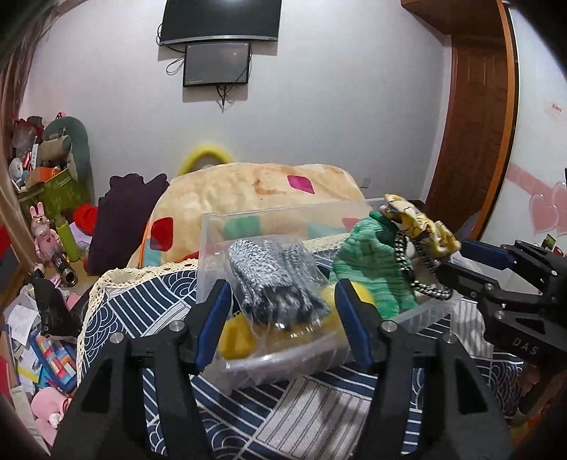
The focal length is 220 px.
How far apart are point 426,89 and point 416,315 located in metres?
2.191

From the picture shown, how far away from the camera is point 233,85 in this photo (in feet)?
3.621

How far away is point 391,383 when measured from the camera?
0.046 meters

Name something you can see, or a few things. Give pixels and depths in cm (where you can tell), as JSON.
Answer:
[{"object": "black wall-mounted television", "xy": [220, 21]}, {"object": "smaller dark screen", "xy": [217, 63], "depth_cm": 94.4}]

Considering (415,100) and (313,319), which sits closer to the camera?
(313,319)

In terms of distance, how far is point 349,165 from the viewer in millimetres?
1634

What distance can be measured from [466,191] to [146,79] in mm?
2630

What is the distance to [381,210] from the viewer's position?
0.161 m

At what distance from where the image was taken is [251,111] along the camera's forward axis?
123.0 cm

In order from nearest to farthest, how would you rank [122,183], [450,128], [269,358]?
1. [269,358]
2. [122,183]
3. [450,128]

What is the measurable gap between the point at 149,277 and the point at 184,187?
449 millimetres

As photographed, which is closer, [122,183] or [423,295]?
[423,295]

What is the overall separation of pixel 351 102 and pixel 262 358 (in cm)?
166.5

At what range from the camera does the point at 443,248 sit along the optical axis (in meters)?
0.131

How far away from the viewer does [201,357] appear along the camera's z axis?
2.51 inches

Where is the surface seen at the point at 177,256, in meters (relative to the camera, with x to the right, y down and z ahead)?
(-0.254, 0.065, 0.472)

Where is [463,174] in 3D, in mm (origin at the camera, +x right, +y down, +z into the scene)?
(1645, -494, 1447)

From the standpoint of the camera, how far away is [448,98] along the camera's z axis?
1387 mm
